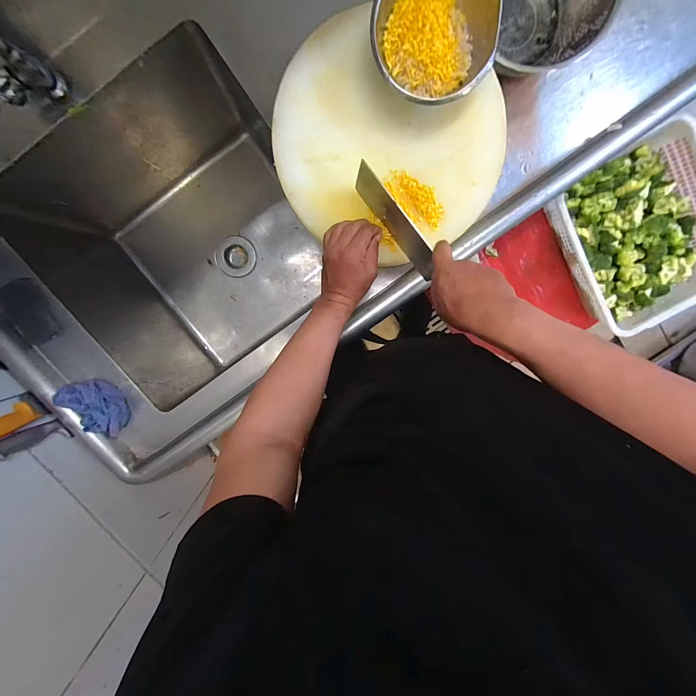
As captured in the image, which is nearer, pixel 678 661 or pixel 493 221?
pixel 678 661

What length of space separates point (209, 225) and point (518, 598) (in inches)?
42.36

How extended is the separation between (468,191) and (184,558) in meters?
0.597

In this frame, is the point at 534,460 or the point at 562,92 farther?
the point at 562,92

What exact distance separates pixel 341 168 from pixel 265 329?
0.556 m

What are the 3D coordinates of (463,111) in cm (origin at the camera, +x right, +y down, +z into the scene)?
(17.6, -35.8, 46.1)

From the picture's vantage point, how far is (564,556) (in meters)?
0.306

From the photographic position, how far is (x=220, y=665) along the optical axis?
0.273 metres

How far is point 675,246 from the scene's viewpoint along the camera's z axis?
28.93 inches

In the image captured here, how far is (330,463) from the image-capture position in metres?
0.406

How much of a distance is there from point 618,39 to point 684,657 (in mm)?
850

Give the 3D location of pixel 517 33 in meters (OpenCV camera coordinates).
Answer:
(0.284, -0.528, 0.511)

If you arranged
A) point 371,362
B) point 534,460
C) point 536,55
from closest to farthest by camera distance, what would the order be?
1. point 534,460
2. point 371,362
3. point 536,55

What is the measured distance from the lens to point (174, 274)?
0.899m

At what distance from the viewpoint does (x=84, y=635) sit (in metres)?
0.448

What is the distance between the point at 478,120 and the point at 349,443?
0.518 meters

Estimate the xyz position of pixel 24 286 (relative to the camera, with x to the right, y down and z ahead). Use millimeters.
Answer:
(-555, -106, 522)

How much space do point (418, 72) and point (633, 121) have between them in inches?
16.19

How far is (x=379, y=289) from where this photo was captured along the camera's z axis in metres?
0.590

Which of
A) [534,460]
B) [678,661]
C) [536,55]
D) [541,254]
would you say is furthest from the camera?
[541,254]

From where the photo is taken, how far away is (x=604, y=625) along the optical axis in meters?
0.271

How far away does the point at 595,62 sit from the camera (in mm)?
533

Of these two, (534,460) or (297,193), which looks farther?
(297,193)
